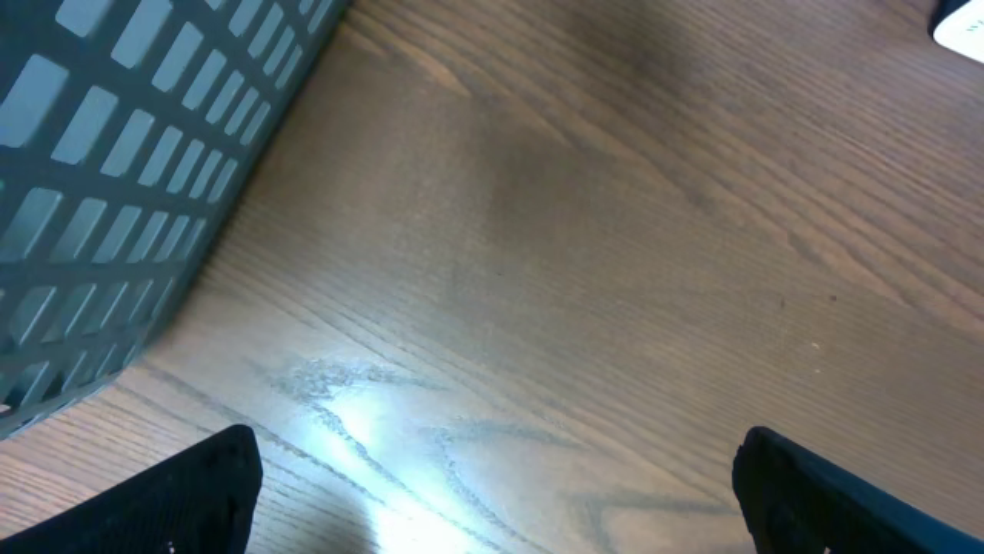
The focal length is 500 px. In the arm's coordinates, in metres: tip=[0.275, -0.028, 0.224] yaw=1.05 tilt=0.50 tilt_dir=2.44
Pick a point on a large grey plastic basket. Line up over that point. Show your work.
Large grey plastic basket: at (148, 83)
Going straight down, the gripper lands at: (457, 340)
Gap right in the picture ≈ -0.115 m
Gap up in the picture ≈ 0.104 m
Picture right, in the arm's axes = (cos(yaw), sin(yaw)) = (cos(1.05), sin(1.05)) = (0.498, 0.867)
Picture up, in the arm's axes = (-sin(yaw), cos(yaw)) = (-0.867, 0.498)
Move = gap right × picture right + gap up × picture up = -0.115 × (0.498, 0.867) + 0.104 × (-0.867, 0.498) = (-0.147, -0.048) m
Goal = tip + move = (0.275, -0.028) + (-0.147, -0.048) = (0.128, -0.076) m
Length of the move = √((-0.147)² + (-0.048)²) = 0.155 m
Lined up before the move (within 0.02 m)? 0.155 ≥ 0.02, so no
